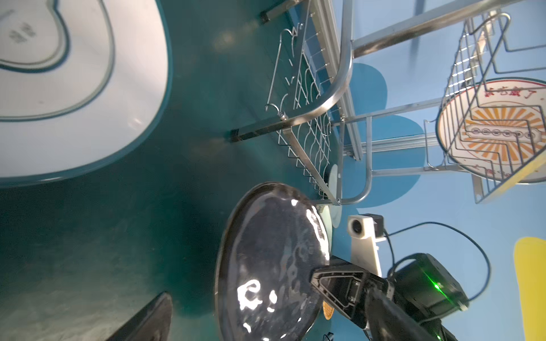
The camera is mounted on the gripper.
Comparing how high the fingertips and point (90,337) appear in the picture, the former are higher.
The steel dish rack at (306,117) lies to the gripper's right.
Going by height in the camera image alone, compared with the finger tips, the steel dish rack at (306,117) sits higher.
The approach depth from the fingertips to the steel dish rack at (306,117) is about 15.2cm.
